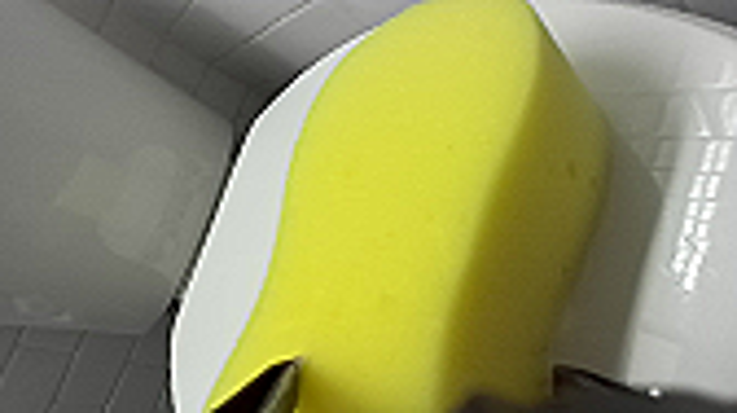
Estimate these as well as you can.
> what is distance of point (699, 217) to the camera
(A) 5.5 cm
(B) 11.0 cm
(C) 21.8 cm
(B) 11.0 cm
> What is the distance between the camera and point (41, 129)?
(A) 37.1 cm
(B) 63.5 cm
(A) 37.1 cm
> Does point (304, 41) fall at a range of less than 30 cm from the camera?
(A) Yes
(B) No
(B) No
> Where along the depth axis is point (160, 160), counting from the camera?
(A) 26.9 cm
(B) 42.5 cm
(B) 42.5 cm
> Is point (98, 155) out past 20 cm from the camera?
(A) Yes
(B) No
(A) Yes
